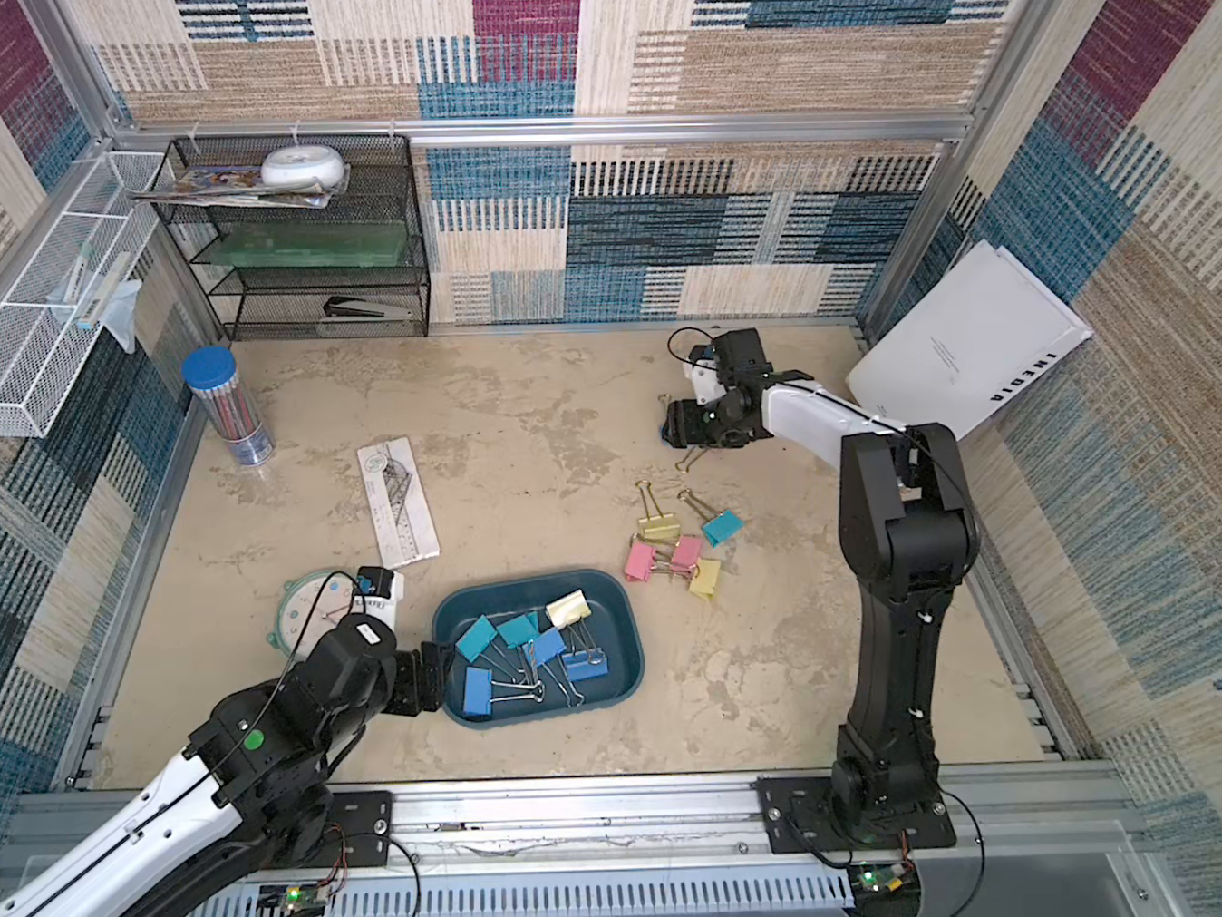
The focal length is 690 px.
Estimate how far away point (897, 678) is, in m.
0.62
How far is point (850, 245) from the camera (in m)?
1.15
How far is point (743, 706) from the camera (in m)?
0.83
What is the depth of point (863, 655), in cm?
64.9
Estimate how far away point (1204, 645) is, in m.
0.67
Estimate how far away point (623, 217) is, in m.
1.10
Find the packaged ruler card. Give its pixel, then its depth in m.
(406, 533), 0.972 m
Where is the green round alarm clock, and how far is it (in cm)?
(307, 603), 89.1 cm
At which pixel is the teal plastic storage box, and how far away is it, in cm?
(518, 647), 85.7 cm
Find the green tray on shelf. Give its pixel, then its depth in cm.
(363, 242), 107.9 cm
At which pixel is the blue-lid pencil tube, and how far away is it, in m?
(212, 373), 0.915 m
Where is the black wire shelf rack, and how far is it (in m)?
(293, 237), 1.059 m
